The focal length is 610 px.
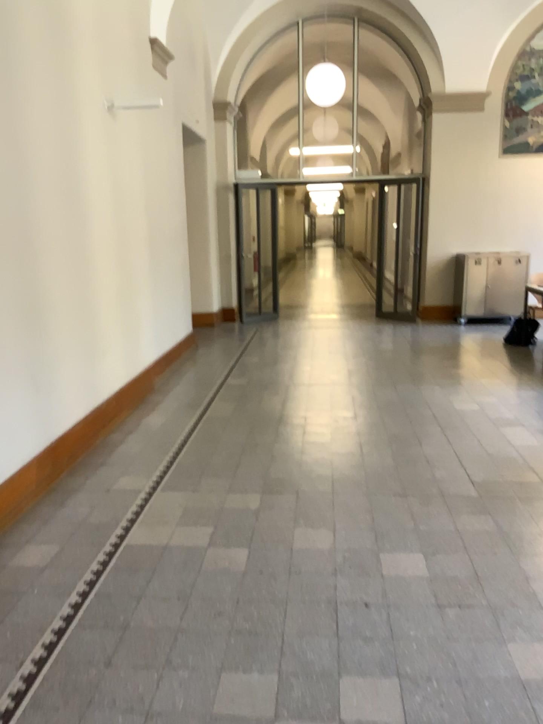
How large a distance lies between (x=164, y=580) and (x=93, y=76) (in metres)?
3.59

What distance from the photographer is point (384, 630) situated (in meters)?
2.26

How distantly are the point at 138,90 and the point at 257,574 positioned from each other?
3.99 metres

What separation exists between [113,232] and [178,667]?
3.49 m

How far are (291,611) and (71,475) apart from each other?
1943 mm

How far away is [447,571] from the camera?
2.63 m

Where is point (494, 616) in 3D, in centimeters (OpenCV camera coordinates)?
(87, 101, 234)

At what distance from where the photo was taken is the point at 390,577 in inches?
102

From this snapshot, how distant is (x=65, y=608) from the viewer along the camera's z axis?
243 centimetres

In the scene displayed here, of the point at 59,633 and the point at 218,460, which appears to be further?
the point at 218,460

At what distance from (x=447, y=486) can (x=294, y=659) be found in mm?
1667

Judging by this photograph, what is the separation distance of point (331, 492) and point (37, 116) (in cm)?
272

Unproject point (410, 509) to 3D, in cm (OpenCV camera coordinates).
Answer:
(74, 82, 321)

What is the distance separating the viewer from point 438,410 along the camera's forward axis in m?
4.86

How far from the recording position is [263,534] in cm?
299

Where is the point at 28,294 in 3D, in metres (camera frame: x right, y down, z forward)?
(-1.35, -0.33, 3.38)

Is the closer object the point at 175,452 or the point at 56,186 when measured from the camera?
the point at 56,186

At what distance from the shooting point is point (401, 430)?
4.44m

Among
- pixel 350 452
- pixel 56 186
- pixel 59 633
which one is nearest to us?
pixel 59 633

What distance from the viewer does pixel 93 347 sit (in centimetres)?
439

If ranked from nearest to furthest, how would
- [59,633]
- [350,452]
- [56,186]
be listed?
[59,633] → [56,186] → [350,452]

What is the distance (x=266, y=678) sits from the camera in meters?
2.03
